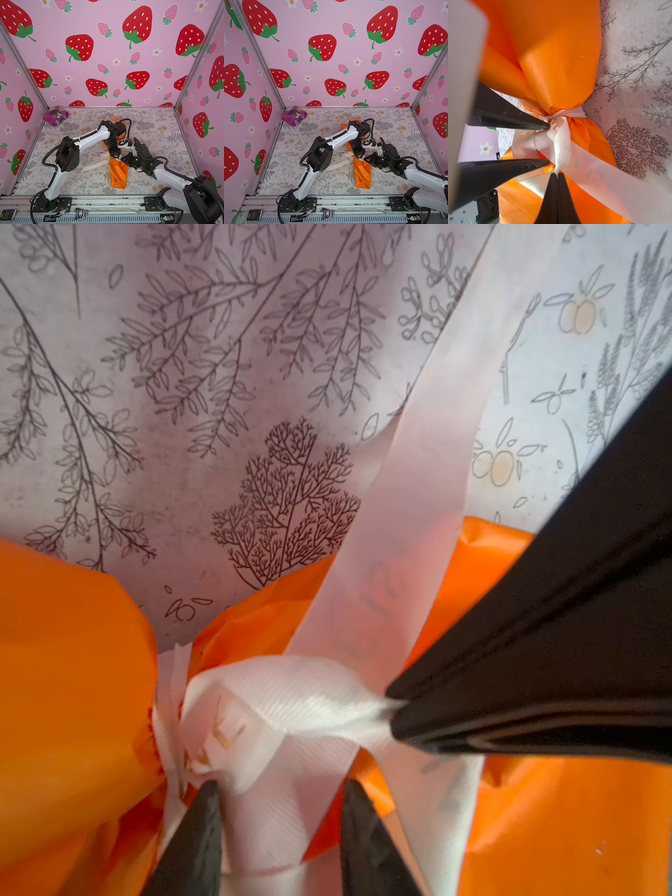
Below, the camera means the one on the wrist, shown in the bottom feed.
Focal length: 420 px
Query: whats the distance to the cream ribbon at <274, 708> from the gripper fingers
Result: ~1.0 in
